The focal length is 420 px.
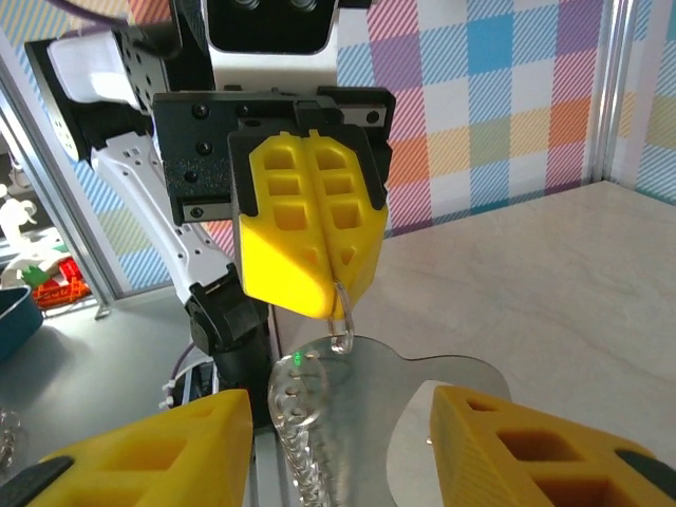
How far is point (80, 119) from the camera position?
1.407 feet

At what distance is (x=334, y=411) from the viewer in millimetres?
121

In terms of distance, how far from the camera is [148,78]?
0.26m

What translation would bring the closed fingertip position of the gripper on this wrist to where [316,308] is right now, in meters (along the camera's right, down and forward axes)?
(-0.007, -0.019, 0.034)

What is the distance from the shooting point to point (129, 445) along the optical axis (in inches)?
2.78

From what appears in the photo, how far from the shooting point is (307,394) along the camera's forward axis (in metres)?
0.12

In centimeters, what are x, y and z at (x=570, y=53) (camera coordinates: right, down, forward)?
(44.5, -37.7, 76.9)

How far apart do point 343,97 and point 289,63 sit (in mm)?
29

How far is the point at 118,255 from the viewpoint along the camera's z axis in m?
0.75

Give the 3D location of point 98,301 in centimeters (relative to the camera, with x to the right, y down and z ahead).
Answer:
(-43.3, 8.6, 76.3)

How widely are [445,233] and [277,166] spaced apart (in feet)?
2.18

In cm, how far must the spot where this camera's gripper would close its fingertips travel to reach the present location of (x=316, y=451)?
3.4

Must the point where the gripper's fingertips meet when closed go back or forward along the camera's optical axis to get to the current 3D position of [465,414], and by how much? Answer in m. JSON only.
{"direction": "back", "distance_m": 0.017}

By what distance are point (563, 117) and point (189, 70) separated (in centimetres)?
81.4

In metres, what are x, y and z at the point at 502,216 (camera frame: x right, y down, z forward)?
(0.323, -0.074, 0.789)

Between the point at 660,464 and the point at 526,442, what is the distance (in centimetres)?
1.8

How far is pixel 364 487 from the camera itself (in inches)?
4.71

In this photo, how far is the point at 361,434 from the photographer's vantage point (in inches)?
4.80

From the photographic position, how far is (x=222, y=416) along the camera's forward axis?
7.7cm

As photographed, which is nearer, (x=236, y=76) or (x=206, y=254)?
(x=236, y=76)

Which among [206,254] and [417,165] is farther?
[417,165]

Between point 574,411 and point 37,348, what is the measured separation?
0.77 metres

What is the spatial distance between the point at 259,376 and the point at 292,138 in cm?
40.2

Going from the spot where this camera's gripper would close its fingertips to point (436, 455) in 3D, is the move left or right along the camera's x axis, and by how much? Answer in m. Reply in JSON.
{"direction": "right", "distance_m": 0.021}

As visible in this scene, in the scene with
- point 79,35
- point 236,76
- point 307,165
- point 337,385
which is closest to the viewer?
point 337,385

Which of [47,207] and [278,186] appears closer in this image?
[278,186]

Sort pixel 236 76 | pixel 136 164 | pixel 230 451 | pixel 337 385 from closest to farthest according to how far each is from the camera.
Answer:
pixel 230 451 → pixel 337 385 → pixel 236 76 → pixel 136 164
